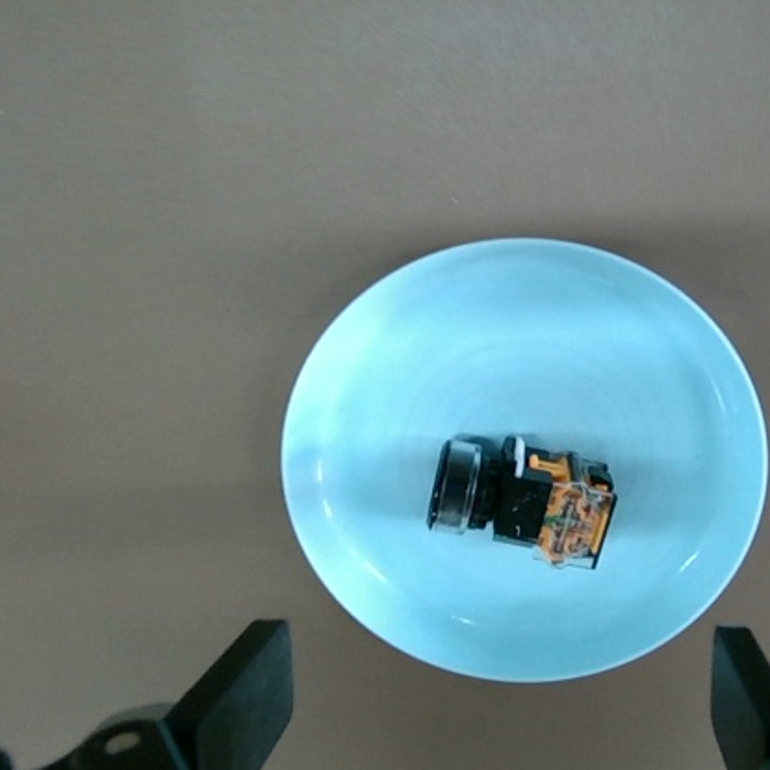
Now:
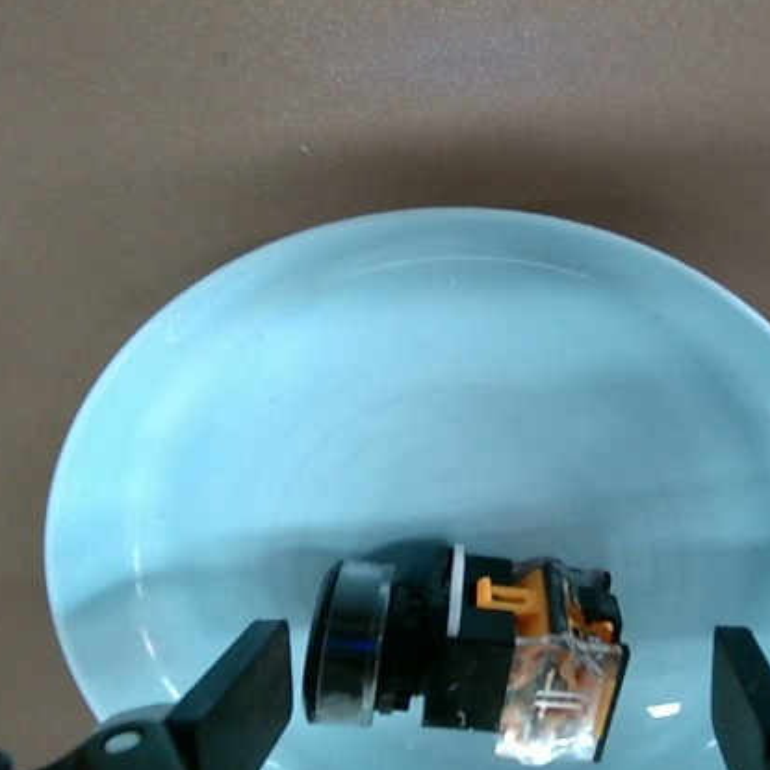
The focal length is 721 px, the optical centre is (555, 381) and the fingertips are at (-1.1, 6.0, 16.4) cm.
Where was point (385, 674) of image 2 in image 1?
[476, 501]
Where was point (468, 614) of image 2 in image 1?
[526, 469]
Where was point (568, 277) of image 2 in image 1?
[594, 281]
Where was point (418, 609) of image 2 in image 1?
[496, 467]
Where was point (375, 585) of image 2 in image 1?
[471, 455]
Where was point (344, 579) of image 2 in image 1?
[453, 451]
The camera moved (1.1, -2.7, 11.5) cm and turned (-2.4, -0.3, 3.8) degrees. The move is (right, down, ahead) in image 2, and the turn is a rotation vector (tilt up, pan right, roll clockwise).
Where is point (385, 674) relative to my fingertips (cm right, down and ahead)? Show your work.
Same point in image 1: (476, 501)
Lens distortion: small
Without the rotation = (476, 501) rotated by (2.4, 0.3, -3.8) degrees = (487, 475)
Disparity in y = 475 - 674 = -199 px
Pixels from centre = 475 - 381 = 94 px
Depth = (focal length * move down - pixels from centre * move ahead) / disparity = (721 * (-2.7) - 94 * 11.5) / (-199) = (-1946.7 - 1081) / (-199) = -3027.7 / (-199) = 15.2 cm
Right of the camera = (x - centre x) * depth / focal length = (385 - 555) * 15.2 / 721 = -3.6 cm
Down from the camera = (y - centre y) * depth / focal length = (674 - 381) * 15.2 / 721 = 6.2 cm
From the fingertips = (right, down, depth) - fingertips = (-3.6, 6.2, 15.2) - (-1.1, 6.0, 16.4) = (-2.5, 0.2, -1.2) cm
If I closed now, would that point be between the fingertips? maybe
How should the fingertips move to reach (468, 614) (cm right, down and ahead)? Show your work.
Same point in image 1: (526, 469)
Lens distortion: small
Without the rotation = (526, 469) rotated by (2.4, 0.3, -3.8) degrees = (535, 440)
Disparity in y = 440 - 614 = -174 px
Pixels from centre = 440 - 381 = 59 px
Depth = (focal length * move down - pixels from centre * move ahead) / disparity = (721 * (-2.7) - 59 * 11.5) / (-174) = (-1946.7 - 678.5) / (-174) = -2625.2 / (-174) = 15.1 cm
Right of the camera = (x - centre x) * depth / focal length = (468 - 555) * 15.1 / 721 = -1.8 cm
Down from the camera = (y - centre y) * depth / focal length = (614 - 381) * 15.1 / 721 = 4.9 cm
From the fingertips = (right, down, depth) - fingertips = (-1.8, 4.9, 15.1) - (-1.1, 6.0, 16.4) = (-0.7, -1.1, -1.3) cm
If I closed now, would that point be between the fingertips? maybe
